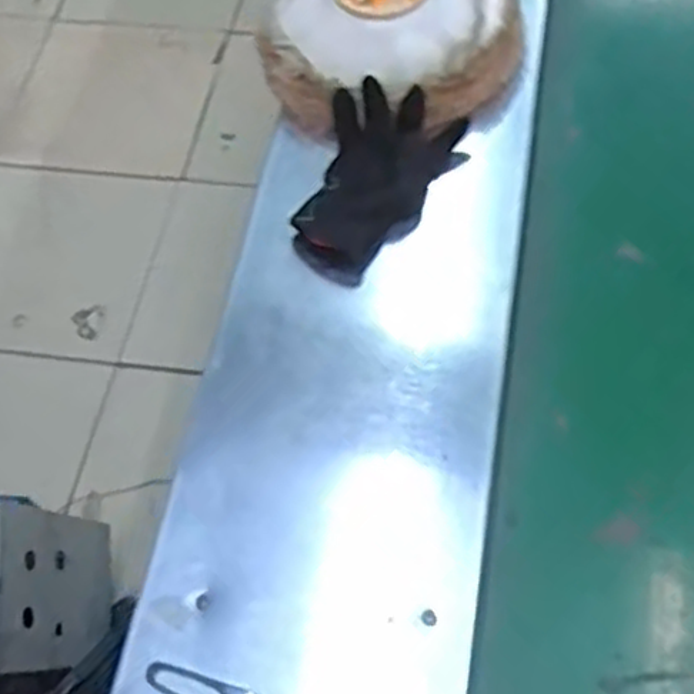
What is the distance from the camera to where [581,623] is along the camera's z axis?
0.623m

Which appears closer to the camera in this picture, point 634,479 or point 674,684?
point 674,684

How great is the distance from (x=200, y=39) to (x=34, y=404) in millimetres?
839

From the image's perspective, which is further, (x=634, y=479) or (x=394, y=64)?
(x=394, y=64)

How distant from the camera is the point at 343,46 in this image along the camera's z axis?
2.612 ft

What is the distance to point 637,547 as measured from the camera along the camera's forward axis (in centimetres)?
64.7

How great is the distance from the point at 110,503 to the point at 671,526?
1.032 m

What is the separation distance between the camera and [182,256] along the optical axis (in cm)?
167.7

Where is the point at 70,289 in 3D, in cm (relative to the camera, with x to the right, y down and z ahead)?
(-50.0, -10.6, 169.8)

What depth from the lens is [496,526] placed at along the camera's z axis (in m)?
0.645

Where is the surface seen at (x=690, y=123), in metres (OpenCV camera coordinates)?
(0.317, -0.206, 0.822)

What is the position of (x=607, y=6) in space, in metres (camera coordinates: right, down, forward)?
(0.257, -0.336, 0.879)

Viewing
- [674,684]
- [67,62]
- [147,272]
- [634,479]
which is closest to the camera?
[674,684]

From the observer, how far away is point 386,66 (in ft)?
2.582

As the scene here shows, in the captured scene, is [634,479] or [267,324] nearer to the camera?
[634,479]

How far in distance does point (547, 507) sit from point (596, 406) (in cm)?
9.5

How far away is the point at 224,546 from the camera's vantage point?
655 millimetres

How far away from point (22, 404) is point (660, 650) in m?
1.246

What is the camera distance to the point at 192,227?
1693 millimetres

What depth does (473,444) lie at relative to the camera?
0.671m

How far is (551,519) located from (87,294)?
1220 mm

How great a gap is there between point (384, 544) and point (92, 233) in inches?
49.43

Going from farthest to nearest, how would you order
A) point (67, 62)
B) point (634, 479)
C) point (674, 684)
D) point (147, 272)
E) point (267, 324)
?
point (67, 62) → point (147, 272) → point (267, 324) → point (634, 479) → point (674, 684)
